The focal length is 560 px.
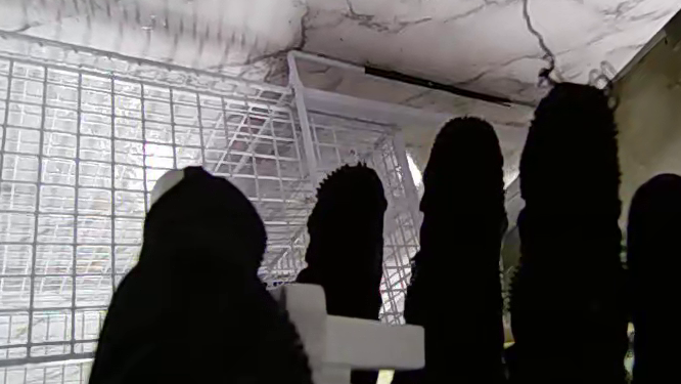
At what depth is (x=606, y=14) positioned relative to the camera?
1.134ft

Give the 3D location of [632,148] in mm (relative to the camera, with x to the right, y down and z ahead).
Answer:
(362, -53, 642)

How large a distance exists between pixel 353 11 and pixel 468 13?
0.235 ft

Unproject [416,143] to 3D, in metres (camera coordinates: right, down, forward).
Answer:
(0.062, -0.038, 0.441)

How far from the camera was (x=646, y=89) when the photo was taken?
624mm

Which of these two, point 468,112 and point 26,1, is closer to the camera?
point 26,1

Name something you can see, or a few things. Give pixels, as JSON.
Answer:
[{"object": "mesh drawer", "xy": [1, 195]}, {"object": "white power strip", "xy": [364, 342]}]

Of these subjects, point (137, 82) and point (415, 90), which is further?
point (415, 90)

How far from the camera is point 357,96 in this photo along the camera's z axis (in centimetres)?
33.9

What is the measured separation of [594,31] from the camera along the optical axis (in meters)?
0.359

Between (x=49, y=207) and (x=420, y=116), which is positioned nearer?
(x=420, y=116)

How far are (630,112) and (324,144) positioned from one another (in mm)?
474

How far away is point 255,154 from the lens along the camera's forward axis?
15.95 inches

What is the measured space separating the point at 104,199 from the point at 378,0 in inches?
9.69

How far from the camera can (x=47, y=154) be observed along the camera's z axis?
36.8 cm

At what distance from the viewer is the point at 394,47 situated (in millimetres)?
342

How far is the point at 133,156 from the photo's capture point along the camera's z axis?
39.0 cm

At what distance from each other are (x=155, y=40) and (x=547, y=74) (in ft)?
0.858
